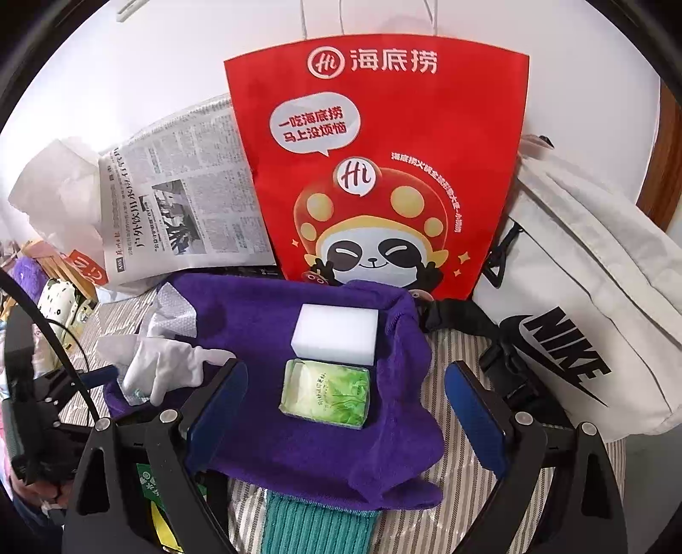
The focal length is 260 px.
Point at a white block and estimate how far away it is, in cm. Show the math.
Position in the image: (327, 333)
Opposite edges: (294, 330), (375, 338)
Apparent size = √((375 − 294)² + (338 − 330)²) = 81 px
True size ≈ 8.0 cm
Distance from the camera = focal length × true size ÷ apparent size = 260 × 8.0 ÷ 81 = 25.7 cm
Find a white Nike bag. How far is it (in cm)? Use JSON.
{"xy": [562, 275], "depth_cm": 16.6}
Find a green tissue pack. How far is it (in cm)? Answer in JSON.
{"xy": [325, 393], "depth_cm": 21.6}
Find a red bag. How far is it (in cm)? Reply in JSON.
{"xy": [380, 145], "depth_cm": 17.8}
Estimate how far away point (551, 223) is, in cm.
16.5
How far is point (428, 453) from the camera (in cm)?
16.6
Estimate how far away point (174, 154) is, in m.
0.21
